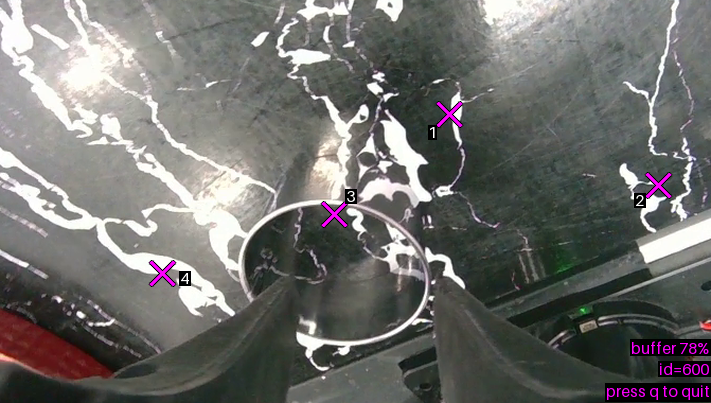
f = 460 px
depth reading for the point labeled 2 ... 17.0 cm
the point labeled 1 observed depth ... 16.4 cm
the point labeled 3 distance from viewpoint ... 19.4 cm
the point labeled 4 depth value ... 22.3 cm
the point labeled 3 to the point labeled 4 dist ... 9.4 cm
